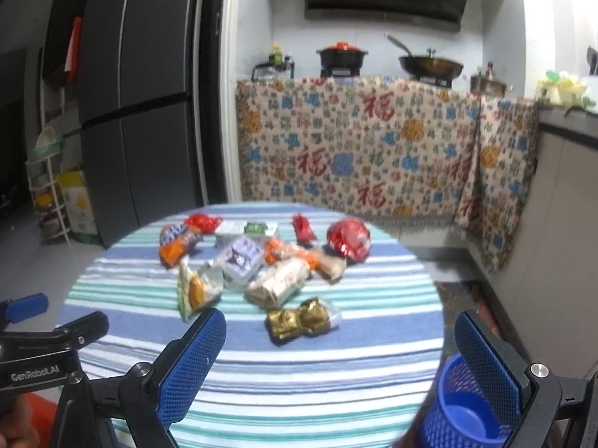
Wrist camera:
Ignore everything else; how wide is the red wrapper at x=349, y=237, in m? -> My estimate is 0.082 m.
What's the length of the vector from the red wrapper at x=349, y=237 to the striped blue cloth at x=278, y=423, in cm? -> Somewhere around 32.8 cm.
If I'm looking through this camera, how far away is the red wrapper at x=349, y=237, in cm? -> Roughly 47.8 cm.
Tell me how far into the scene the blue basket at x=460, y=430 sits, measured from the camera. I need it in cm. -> That's 36.9 cm.
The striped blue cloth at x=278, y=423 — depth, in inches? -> It's about 8.6 in away.
